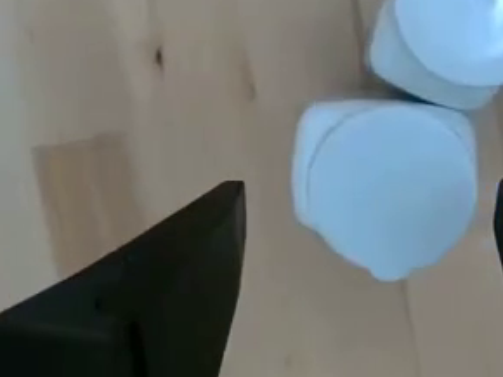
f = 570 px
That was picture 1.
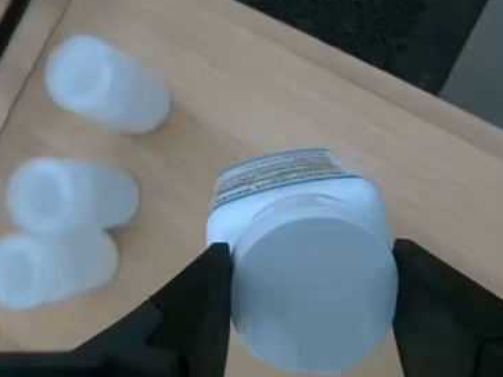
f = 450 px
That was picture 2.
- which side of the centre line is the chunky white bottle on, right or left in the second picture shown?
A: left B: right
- A
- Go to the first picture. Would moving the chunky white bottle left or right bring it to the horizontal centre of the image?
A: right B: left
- B
